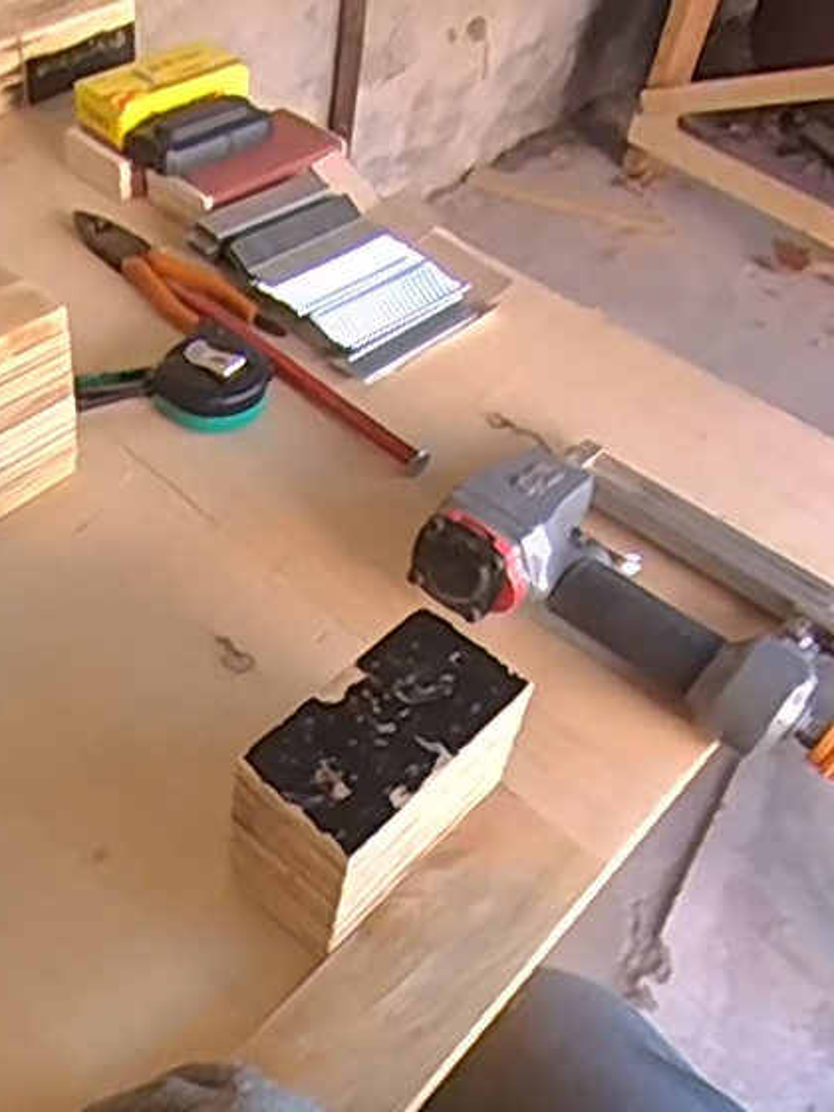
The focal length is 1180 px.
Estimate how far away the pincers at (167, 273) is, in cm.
81.0
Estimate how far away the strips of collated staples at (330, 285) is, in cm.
80.9
